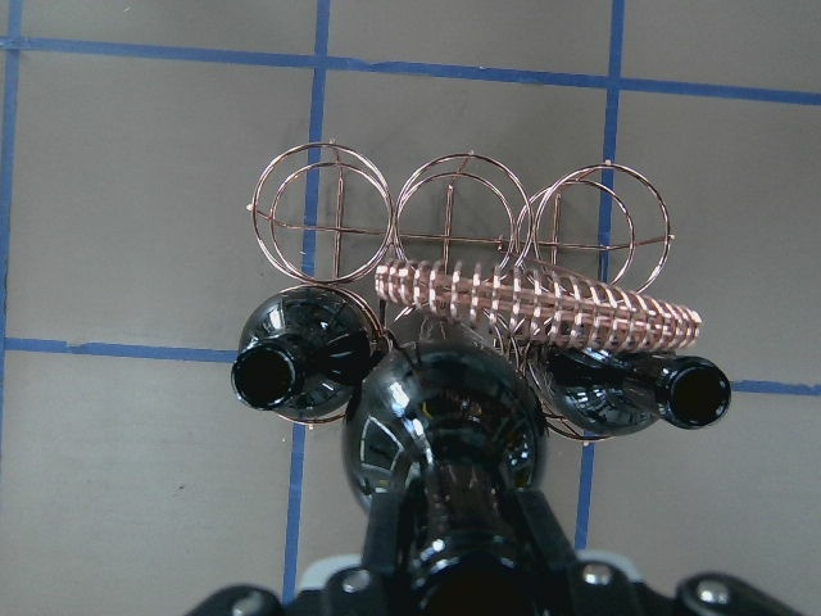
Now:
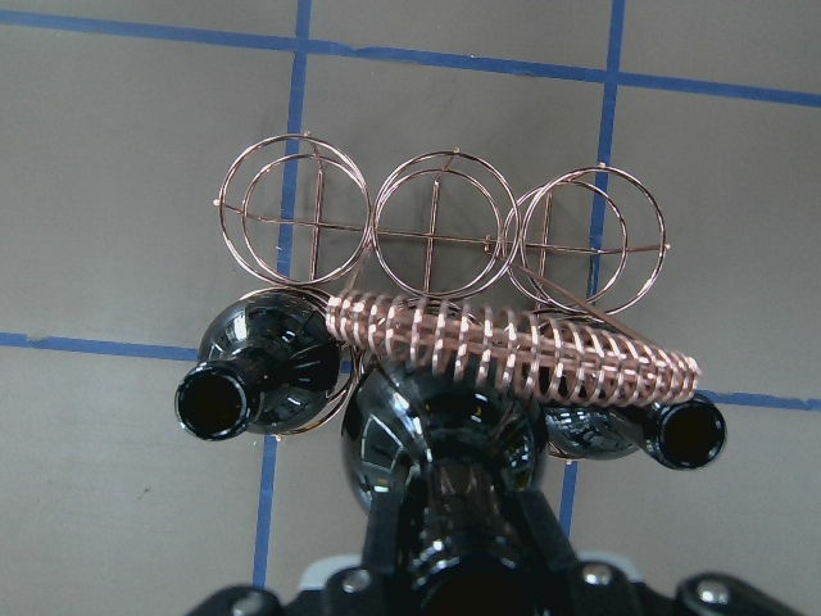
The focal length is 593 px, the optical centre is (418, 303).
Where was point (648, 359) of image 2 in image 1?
[656, 312]
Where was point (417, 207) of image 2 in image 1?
[433, 210]
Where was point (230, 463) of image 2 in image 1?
[260, 460]
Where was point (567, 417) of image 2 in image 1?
[584, 396]
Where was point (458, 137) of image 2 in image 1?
[470, 144]
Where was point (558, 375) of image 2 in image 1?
[577, 323]
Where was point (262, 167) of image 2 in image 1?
[288, 175]
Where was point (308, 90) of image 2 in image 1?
[328, 104]
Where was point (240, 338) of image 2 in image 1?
[278, 327]
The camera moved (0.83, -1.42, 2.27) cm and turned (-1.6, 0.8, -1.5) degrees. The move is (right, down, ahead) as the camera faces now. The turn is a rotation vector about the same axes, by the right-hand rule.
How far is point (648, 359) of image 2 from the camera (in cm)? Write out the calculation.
In image 1: (656, 312)
Lens distortion: small
Without the rotation = (656, 312) rotated by (1.6, -0.8, 1.5) degrees = (646, 302)
Parallax in y = 302 - 359 = -57 px
Pixels from centre = 302 - 303 = -1 px
Depth = (focal length × move down - pixels from centre × move ahead) / parallax = (593 × (-1.42) - (-1) × 2.27) / (-57) = (-842.06 - (-2.27)) / (-57) = -839.79 / (-57) = 14.7 cm
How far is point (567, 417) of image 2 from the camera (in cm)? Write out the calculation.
In image 1: (584, 396)
Lens distortion: small
Without the rotation = (584, 396) rotated by (1.6, -0.8, 1.5) degrees = (572, 383)
Parallax in y = 383 - 417 = -34 px
Pixels from centre = 383 - 303 = 80 px
Depth = (focal length × move down - pixels from centre × move ahead) / parallax = (593 × (-1.42) - 80 × 2.27) / (-34) = (-842.06 - 181.6) / (-34) = -1023.66 / (-34) = 30.1 cm
